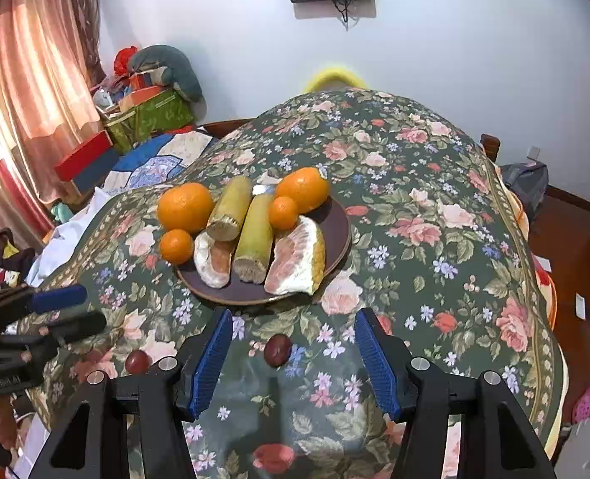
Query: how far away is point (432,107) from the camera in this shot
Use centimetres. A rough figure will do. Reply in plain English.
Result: The z-distance from the camera to point (432,107) is 113 centimetres.
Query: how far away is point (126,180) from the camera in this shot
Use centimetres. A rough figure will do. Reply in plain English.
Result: The z-distance from the camera to point (126,180) is 81 centimetres.
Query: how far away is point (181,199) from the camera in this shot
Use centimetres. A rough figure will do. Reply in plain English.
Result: The z-distance from the camera to point (181,199) is 25 centimetres.
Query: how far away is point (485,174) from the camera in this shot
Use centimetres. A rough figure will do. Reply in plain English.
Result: The z-distance from the camera to point (485,174) is 37 centimetres.
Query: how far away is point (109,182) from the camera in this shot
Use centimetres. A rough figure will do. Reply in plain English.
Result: The z-distance from the camera to point (109,182) is 83 centimetres.
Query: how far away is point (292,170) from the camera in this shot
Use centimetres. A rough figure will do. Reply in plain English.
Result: The z-distance from the camera to point (292,170) is 40 centimetres.
